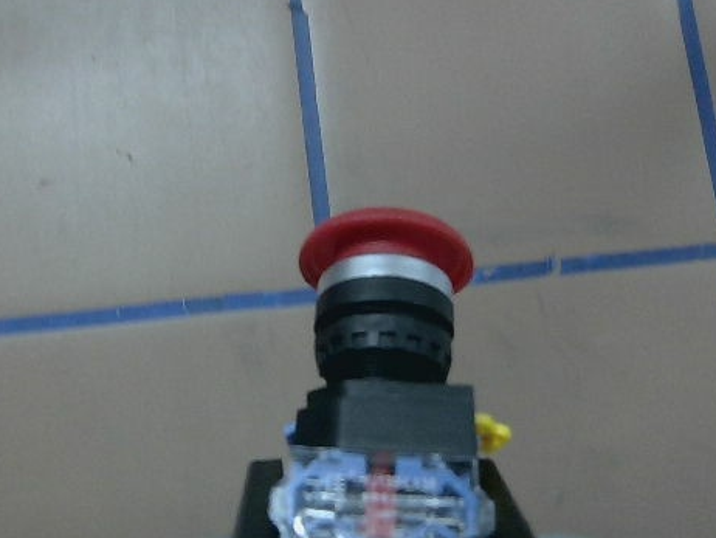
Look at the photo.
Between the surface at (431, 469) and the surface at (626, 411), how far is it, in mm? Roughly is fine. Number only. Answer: 322
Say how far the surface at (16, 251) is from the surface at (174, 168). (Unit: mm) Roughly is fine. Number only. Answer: 103
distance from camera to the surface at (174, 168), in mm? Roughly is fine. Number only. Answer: 420
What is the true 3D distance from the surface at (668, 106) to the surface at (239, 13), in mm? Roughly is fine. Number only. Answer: 266
